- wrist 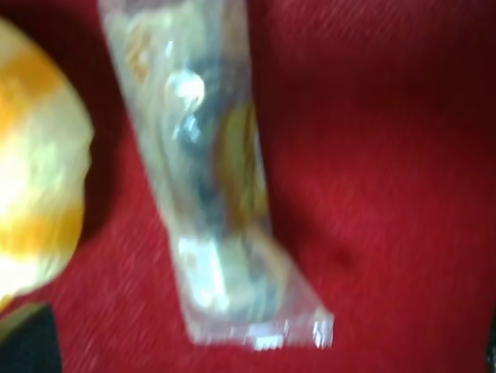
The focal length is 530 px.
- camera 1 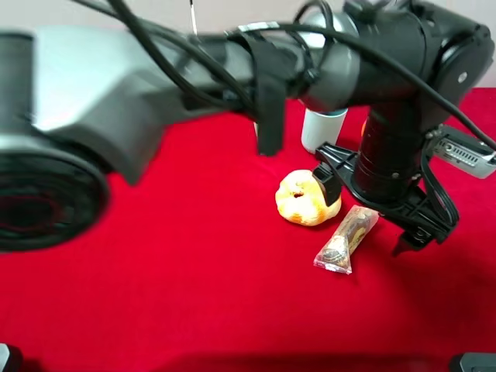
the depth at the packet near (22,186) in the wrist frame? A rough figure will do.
approximately 153 mm
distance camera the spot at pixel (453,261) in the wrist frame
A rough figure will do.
approximately 210 mm
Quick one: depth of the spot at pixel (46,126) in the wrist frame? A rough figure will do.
approximately 153 mm
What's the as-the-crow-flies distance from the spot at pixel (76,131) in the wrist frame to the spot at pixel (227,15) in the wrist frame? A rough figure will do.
approximately 57 mm
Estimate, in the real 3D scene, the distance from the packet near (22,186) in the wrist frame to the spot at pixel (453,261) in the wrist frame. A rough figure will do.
approximately 159 mm
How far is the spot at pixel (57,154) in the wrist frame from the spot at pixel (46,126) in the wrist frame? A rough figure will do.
approximately 10 mm
